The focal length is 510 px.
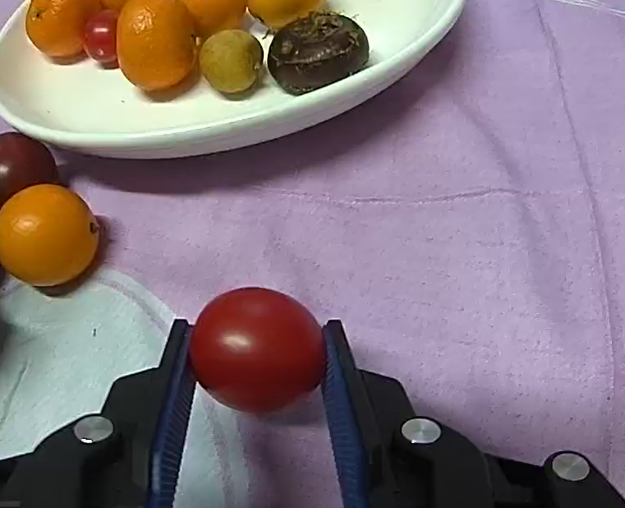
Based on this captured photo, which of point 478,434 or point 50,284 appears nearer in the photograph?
point 478,434

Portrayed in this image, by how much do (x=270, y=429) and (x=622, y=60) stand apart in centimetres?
22.5

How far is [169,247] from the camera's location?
0.589 ft

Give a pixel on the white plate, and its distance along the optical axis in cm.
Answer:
(444, 8), 19.1 cm

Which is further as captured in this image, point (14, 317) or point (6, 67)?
point (6, 67)

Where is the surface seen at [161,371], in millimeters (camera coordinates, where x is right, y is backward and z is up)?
(-29, -95, -24)

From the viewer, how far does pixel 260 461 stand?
13.6 cm

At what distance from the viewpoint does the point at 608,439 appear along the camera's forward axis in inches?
4.87

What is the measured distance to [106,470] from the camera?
0.232 ft

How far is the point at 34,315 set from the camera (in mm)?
170

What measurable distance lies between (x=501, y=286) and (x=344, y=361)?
7.7 cm

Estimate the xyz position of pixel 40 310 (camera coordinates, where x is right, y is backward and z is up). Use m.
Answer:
(-0.102, -0.171, -0.023)

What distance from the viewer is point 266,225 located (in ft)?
0.591

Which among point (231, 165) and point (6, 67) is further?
point (6, 67)

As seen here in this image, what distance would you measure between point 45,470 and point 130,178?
0.154 meters

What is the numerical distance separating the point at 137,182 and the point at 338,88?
0.093 meters

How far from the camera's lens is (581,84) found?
7.73 inches

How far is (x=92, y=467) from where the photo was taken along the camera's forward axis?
0.069 meters
